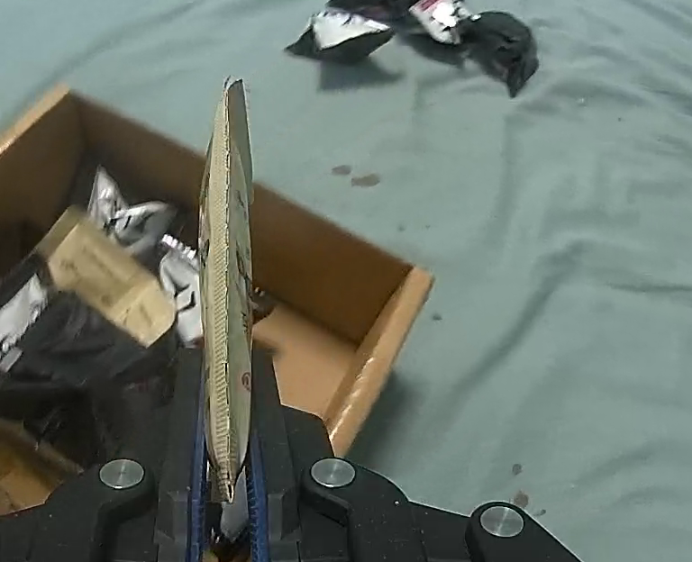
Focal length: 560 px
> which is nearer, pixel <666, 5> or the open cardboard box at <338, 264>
open cardboard box at <338, 264>
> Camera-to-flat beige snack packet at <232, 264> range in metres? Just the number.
0.095
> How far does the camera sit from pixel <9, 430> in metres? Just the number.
0.148
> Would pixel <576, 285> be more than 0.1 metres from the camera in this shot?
Yes.
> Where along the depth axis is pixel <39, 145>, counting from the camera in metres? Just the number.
0.204
